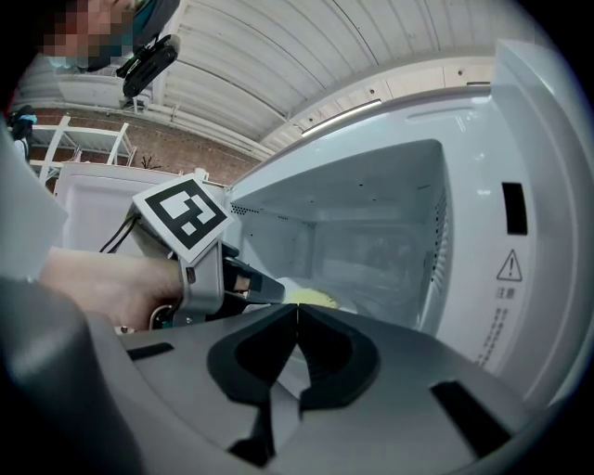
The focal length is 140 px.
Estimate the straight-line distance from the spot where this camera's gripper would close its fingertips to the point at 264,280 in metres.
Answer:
0.04

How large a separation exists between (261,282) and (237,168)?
254.6 centimetres

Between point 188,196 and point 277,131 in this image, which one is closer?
point 188,196

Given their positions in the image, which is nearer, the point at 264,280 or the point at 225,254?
the point at 225,254

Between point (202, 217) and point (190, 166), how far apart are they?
2.38 m

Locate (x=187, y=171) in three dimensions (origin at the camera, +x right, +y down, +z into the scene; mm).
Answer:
(-1609, -951, 1615)

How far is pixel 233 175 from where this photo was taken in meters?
2.11

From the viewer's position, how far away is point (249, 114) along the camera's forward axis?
1.64 meters

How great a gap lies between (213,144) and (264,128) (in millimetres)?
869

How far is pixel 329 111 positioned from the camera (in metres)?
1.49

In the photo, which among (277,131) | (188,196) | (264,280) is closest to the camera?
(188,196)

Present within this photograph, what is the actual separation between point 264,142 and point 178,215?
2570 mm

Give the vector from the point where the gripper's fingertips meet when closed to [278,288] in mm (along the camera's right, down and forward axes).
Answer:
(-14, 4, 43)

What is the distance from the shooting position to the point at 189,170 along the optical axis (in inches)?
64.50

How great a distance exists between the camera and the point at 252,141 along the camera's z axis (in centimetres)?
187.9

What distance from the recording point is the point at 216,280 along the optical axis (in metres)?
0.09

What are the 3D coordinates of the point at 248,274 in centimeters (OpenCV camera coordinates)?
(-4.3, 3.3, 11.7)

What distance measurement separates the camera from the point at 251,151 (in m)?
2.12

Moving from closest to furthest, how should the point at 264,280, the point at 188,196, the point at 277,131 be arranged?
the point at 188,196 < the point at 264,280 < the point at 277,131

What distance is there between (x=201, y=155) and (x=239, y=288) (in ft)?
8.20

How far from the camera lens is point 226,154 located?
6.516 ft

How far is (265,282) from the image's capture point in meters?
0.13

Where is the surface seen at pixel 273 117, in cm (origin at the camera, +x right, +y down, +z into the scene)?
(-36.5, -178.2, 170.7)

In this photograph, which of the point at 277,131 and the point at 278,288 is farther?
the point at 277,131
